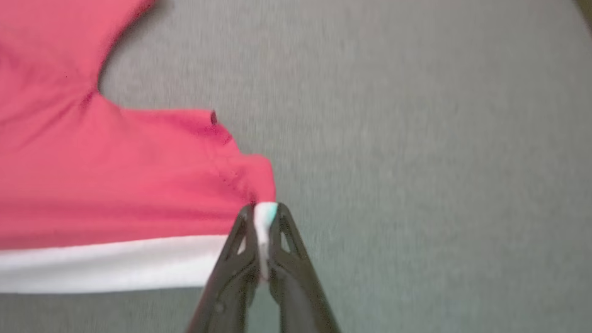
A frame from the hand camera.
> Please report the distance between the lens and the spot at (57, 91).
201 mm
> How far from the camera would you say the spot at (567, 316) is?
200 mm
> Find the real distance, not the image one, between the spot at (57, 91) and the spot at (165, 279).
152 mm
